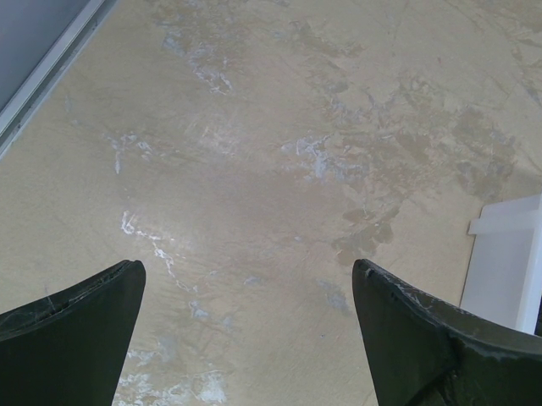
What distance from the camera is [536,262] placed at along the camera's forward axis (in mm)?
252

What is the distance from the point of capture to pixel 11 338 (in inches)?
2.73

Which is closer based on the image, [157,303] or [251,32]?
[157,303]

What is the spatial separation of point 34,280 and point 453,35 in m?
0.439

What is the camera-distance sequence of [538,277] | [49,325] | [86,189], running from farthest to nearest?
[86,189]
[538,277]
[49,325]

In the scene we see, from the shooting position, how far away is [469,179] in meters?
0.345

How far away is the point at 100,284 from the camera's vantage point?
0.108 meters

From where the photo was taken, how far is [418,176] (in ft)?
1.102

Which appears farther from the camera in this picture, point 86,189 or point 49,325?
point 86,189

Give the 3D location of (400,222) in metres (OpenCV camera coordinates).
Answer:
(0.115, 0.018, 0.325)

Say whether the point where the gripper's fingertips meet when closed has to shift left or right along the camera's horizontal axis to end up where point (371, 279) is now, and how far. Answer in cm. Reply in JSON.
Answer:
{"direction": "right", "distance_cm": 4.4}

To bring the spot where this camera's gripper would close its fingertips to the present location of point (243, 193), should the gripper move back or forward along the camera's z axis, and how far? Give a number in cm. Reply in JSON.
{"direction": "forward", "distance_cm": 15.6}

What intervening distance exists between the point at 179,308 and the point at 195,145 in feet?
0.433

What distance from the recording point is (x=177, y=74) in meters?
0.310

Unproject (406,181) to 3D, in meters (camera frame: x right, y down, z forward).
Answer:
(0.123, -0.020, 0.332)

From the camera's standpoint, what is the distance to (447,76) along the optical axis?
0.360 m

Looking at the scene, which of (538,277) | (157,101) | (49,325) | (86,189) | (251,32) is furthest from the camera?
(251,32)

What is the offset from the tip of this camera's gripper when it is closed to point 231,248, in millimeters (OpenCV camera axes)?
(-22, 10, 146)

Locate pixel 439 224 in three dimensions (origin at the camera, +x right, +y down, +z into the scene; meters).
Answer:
(0.152, 0.020, 0.331)

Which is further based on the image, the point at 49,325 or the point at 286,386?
the point at 286,386

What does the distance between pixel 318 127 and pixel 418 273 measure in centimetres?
15.7

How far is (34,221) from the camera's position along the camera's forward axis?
0.270 m

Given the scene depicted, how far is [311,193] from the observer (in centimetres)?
31.4

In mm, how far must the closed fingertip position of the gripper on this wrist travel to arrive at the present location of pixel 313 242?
166

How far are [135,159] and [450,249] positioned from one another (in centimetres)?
28.4

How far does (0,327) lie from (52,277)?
22.0cm

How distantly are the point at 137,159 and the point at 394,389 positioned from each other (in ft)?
0.832
